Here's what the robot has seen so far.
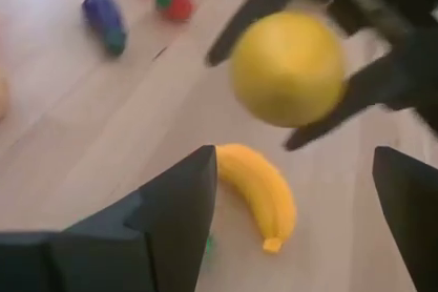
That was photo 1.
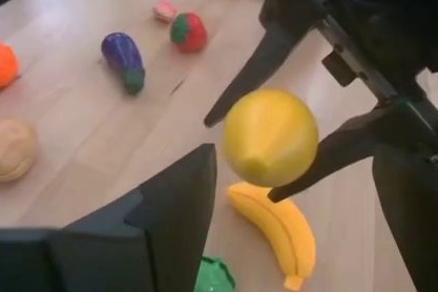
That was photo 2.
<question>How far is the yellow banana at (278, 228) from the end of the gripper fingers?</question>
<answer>18 cm.</answer>
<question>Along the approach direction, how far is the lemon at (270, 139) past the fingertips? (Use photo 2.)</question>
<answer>That'd be 3 cm.</answer>
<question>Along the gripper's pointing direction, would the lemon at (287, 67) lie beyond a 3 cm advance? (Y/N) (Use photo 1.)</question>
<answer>N</answer>
